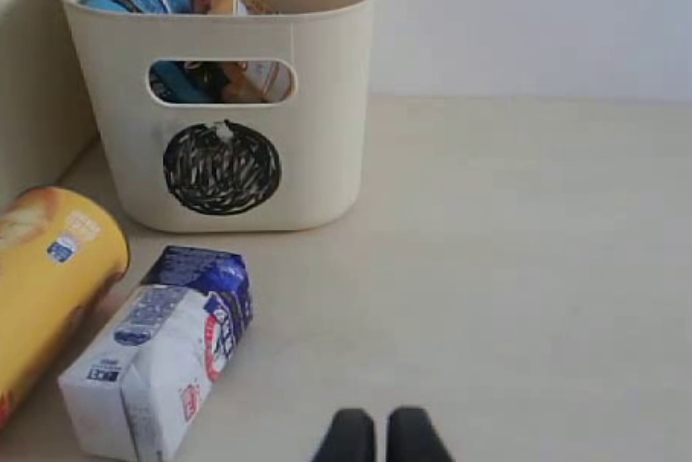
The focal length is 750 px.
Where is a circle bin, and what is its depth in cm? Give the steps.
Pixel: (305, 139)
Endpoints: (86, 79), (368, 79)
Span in pixels = 368 - 86 = 282 px
Real span ≈ 15.8 cm
Distance = focal length · real span / span in pixels = 750 · 15.8 / 282 = 42.0 cm
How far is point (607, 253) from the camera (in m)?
0.477
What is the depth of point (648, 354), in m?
0.400
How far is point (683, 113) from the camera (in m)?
0.658
